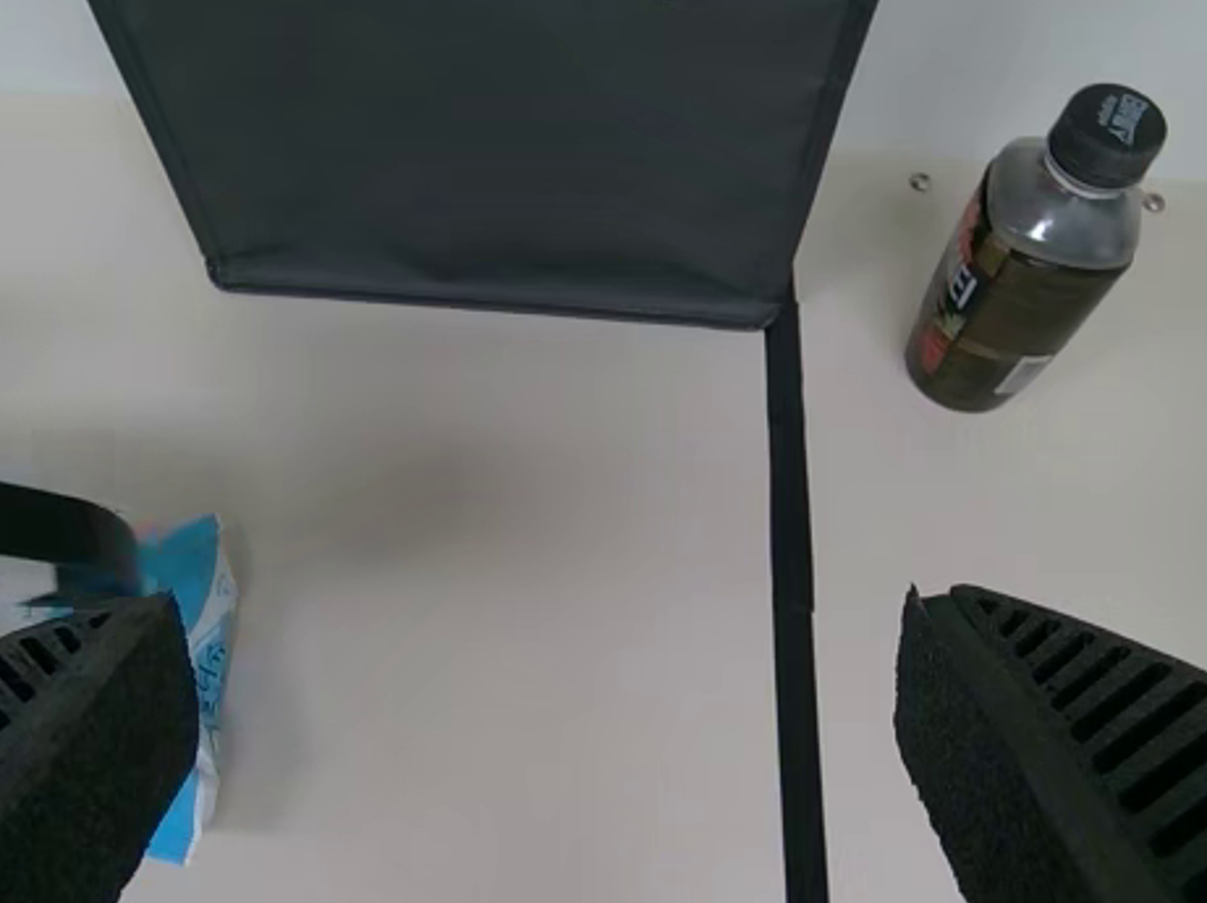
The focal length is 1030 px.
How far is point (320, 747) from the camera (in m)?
0.432
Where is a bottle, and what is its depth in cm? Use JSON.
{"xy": [1051, 226], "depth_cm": 42.4}
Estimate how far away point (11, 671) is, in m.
0.096
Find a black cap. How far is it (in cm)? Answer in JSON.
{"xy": [1108, 134], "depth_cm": 39.6}
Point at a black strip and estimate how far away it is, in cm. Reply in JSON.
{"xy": [784, 359], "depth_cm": 53.6}
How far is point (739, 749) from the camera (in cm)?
44.4
